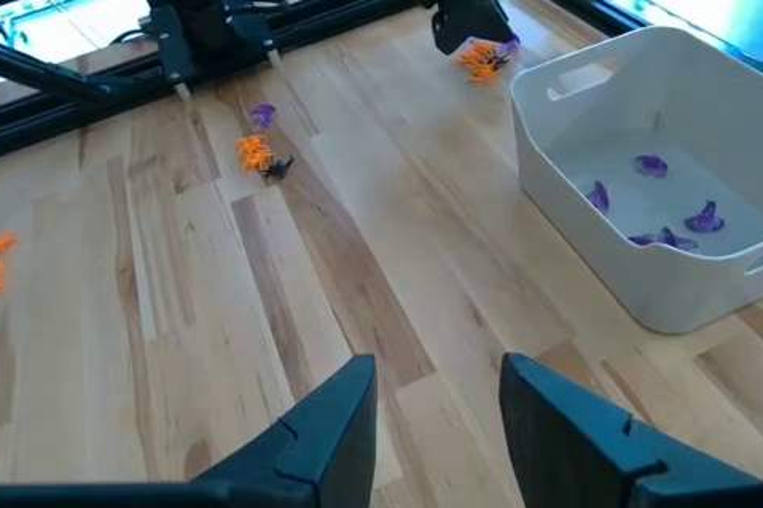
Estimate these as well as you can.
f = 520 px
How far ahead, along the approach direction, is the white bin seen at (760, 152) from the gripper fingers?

~25.1 centimetres

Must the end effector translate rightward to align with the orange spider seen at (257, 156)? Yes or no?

no

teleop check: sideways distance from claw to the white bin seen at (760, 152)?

22.8 centimetres to the right

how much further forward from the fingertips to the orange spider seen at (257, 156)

~39.0 centimetres

